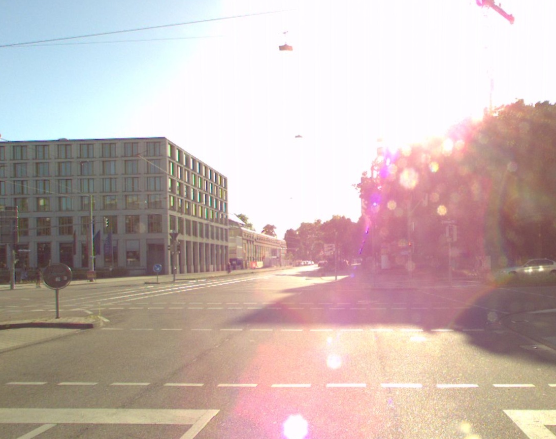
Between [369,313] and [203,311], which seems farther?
[203,311]

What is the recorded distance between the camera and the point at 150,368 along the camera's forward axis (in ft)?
24.8

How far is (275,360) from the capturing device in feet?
25.6

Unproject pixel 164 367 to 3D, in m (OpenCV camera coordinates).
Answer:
(-1.62, 2.18, 7.51)

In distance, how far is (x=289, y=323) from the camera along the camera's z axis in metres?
12.7

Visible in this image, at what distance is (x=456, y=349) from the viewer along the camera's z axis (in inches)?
324

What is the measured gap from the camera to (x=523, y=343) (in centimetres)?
865

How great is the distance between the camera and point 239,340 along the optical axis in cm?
1003

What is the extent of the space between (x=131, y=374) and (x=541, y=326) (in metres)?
8.60

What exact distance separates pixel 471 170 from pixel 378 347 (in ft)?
125

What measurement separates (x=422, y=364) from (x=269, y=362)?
239 cm

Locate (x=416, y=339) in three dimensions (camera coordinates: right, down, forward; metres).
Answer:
(2.80, 2.37, 9.41)

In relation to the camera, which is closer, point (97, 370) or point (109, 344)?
point (97, 370)

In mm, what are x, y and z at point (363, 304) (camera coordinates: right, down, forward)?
(3151, 3029, 17319)

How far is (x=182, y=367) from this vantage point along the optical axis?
749 centimetres

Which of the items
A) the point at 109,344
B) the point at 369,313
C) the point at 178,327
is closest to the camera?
the point at 109,344

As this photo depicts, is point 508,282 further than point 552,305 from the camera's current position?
Yes

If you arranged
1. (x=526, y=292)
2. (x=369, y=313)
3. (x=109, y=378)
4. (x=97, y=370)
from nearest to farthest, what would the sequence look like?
(x=109, y=378) < (x=97, y=370) < (x=369, y=313) < (x=526, y=292)

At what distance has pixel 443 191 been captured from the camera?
4170 centimetres

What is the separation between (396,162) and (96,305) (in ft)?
116

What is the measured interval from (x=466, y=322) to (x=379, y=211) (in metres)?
37.2

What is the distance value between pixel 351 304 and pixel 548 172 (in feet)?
104

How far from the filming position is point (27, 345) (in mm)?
9979
